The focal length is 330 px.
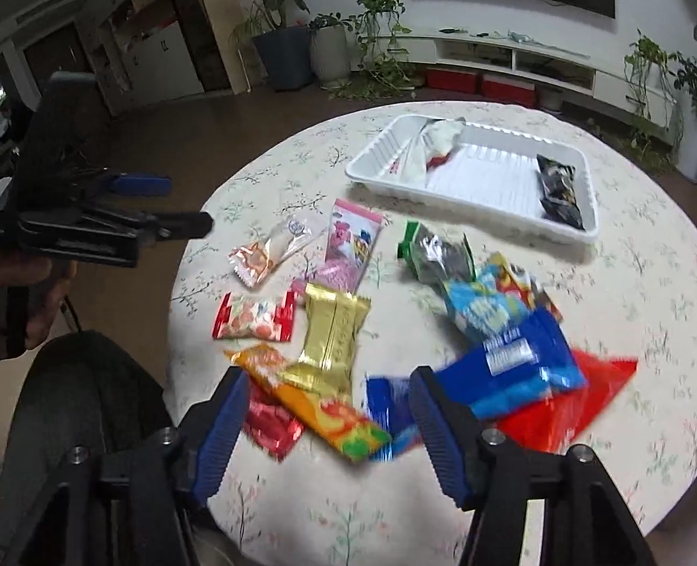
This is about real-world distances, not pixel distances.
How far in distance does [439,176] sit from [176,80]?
12.946 feet

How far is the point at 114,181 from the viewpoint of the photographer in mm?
203

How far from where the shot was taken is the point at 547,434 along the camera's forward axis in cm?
13.1

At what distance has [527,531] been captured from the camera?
0.127 metres

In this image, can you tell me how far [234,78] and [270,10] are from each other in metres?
0.862

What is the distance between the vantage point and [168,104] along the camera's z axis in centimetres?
319.0

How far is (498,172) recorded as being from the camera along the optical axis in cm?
34.1

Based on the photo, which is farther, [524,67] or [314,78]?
[314,78]

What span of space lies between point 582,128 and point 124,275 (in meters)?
2.609

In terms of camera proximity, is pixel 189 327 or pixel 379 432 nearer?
pixel 379 432

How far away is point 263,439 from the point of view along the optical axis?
0.180 metres

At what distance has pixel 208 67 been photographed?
2.607m

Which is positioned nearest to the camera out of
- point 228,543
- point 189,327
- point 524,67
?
point 228,543

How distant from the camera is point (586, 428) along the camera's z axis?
0.145 metres

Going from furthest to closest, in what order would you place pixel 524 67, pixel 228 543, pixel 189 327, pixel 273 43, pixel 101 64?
pixel 101 64, pixel 273 43, pixel 524 67, pixel 189 327, pixel 228 543

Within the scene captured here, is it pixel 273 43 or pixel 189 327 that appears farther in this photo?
pixel 273 43

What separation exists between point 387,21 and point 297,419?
7.659 ft

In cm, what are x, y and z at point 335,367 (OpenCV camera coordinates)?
(-0.8, 5.3, 20.2)

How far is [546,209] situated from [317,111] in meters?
1.983

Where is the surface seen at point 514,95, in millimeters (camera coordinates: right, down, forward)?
(1084, -1193, 1648)

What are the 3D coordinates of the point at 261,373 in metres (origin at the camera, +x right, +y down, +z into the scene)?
(-0.053, 0.056, 0.190)

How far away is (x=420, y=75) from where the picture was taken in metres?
1.897

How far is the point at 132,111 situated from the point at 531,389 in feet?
17.734
